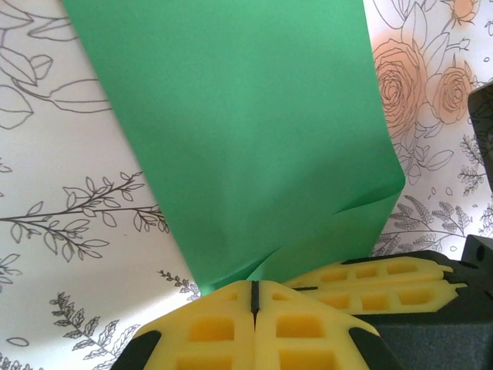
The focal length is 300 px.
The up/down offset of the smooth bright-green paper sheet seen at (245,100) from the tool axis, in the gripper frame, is 5 cm up.
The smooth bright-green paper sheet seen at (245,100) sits 6 cm from the gripper's fingertips.
